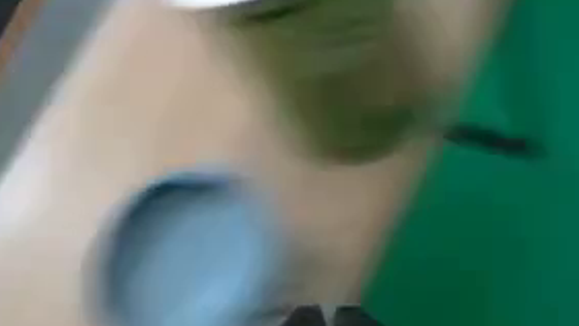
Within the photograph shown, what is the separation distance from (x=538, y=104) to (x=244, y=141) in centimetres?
21.1

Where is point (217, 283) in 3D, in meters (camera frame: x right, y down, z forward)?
(-0.022, 0.036, 0.198)

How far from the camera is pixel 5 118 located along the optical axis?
1996mm

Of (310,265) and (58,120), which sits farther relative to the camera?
(58,120)

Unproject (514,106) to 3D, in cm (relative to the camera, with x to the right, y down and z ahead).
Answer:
(13.7, -3.4, 41.6)

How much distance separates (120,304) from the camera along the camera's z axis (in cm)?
20.7

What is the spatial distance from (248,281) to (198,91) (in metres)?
0.139

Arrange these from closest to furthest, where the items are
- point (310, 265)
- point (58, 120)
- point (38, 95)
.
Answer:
1. point (310, 265)
2. point (58, 120)
3. point (38, 95)

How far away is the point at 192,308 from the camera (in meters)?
0.198

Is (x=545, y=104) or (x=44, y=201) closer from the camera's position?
(x=44, y=201)

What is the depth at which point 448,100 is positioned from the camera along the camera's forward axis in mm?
268

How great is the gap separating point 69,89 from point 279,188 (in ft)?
0.463

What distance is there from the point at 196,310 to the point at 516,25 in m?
0.327

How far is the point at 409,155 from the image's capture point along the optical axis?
0.256 m

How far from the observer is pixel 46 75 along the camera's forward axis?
79.35 inches

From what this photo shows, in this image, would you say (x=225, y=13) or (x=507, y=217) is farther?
(x=507, y=217)

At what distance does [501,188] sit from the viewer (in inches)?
15.55

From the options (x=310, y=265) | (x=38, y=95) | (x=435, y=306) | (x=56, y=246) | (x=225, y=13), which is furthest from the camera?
(x=38, y=95)

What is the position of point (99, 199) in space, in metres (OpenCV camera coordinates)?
(-0.088, 0.017, 0.305)

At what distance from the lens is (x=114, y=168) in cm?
31.0

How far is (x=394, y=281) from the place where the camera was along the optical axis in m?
0.394

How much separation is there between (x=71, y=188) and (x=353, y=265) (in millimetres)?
148

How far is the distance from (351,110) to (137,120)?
12.8 cm
